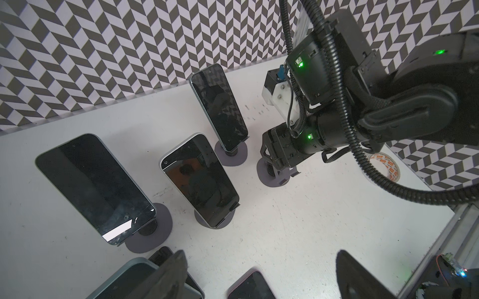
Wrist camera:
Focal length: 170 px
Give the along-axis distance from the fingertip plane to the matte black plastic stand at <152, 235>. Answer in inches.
roughly 6.6 in
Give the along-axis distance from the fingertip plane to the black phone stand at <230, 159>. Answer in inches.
roughly 12.5 in
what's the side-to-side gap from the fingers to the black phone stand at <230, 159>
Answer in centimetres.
6.4 cm left
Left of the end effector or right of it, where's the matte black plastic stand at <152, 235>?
left
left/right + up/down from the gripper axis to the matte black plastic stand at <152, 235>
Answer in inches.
7.8 in left; 6.7 in down
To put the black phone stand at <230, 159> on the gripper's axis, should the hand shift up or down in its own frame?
down
